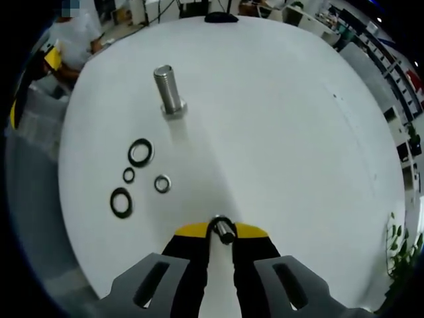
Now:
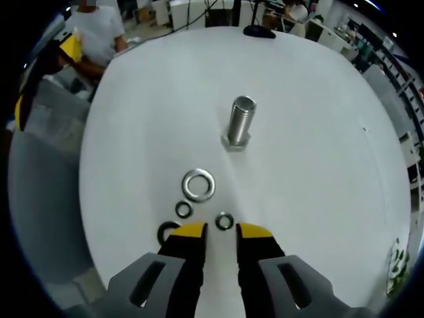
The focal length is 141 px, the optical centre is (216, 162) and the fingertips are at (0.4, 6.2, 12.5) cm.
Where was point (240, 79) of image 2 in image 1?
[203, 63]
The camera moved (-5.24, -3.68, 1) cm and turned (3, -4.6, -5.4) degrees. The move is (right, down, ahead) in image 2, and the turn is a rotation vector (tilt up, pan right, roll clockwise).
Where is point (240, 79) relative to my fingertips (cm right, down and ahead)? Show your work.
In image 1: (203, 63)
Lens distortion: too large to triangulate
Estimated depth ≈ 19.9 cm
Right of the camera ≈ 3.9 cm
Down from the camera ≈ -13.6 cm
From the fingertips = (right, down, depth) - fingertips = (3.9, -13.6, 19.9) - (0.4, 6.2, 12.5) = (3.5, -19.8, 7.4) cm
Between the fingers? no
